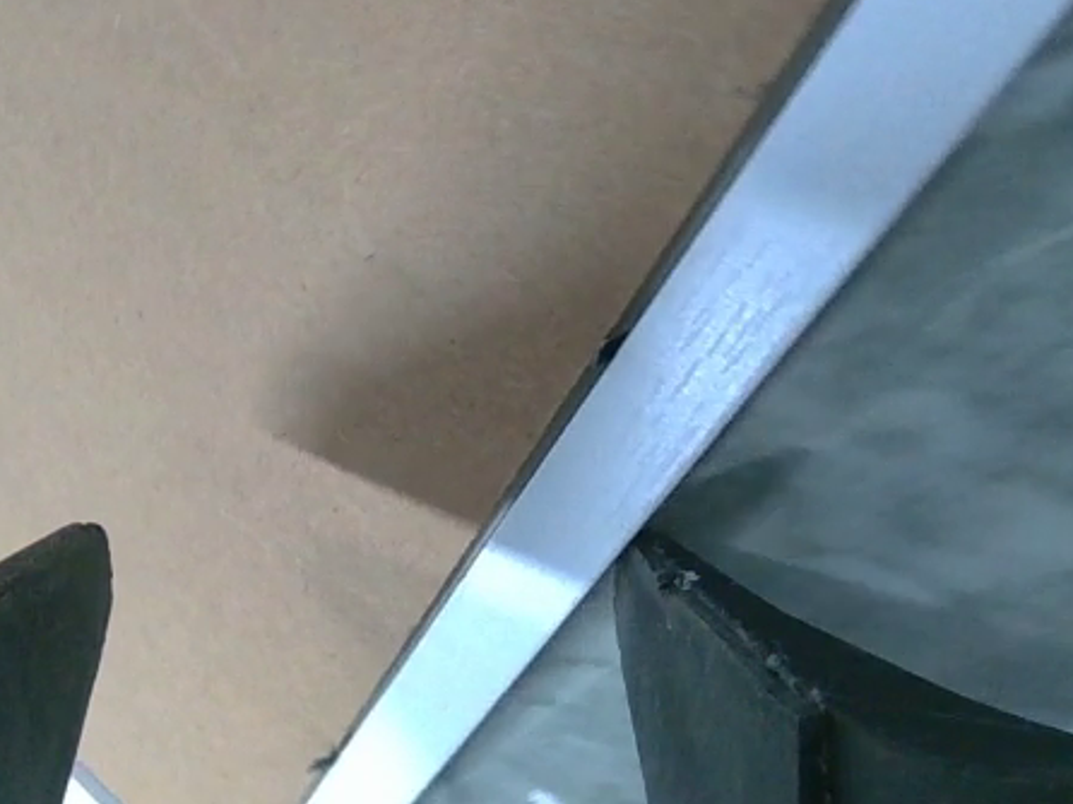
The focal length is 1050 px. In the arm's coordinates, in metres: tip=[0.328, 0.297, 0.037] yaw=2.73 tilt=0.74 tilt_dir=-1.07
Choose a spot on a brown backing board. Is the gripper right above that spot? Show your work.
Brown backing board: at (138, 172)
Spot straight below the gripper: (449, 486)
Gap right in the image ≈ -0.063 m
Gap up in the image ≈ 0.042 m
Image right, in the arm's axes = (cos(yaw), sin(yaw)) = (cos(2.73), sin(2.73)) = (-0.916, 0.400)
Image up, in the arm's axes = (-sin(yaw), cos(yaw)) = (-0.400, -0.916)
Move = gap right × image right + gap up × image up = -0.063 × (-0.916, 0.400) + 0.042 × (-0.400, -0.916) = (0.041, -0.064) m
Goal = tip + move = (0.328, 0.297) + (0.041, -0.064) = (0.369, 0.233) m
Distance to move = √(0.041² + (-0.064)²) = 0.076 m
Lined up (within 0.02 m)? 0.076 ≥ 0.02, so no
